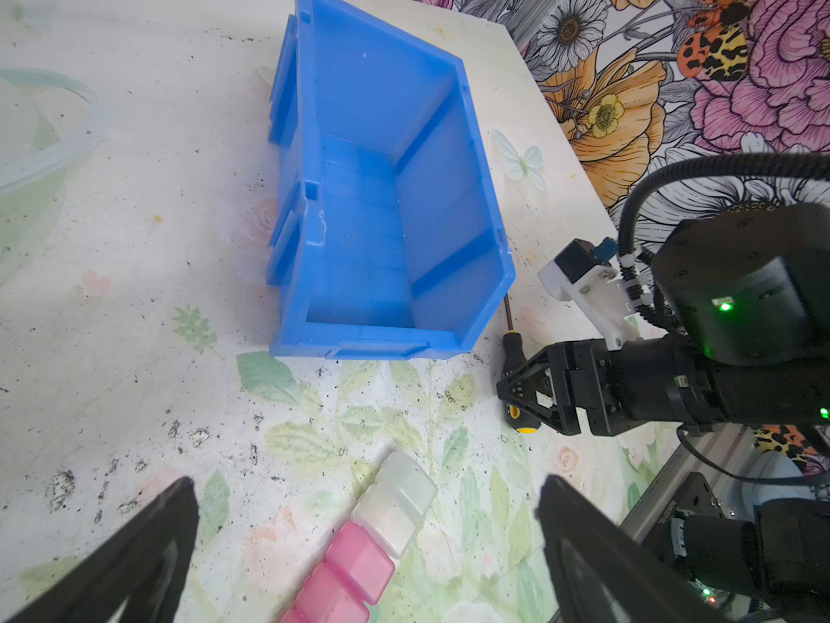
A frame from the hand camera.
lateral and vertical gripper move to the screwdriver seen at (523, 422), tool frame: Right by 13.7 centimetres / down by 14.9 centimetres
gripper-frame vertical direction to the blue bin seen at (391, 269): Down
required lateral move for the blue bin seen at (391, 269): Right
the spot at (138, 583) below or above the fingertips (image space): Below
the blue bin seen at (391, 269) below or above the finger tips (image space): Above
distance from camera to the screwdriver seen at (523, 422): 32.1 centimetres
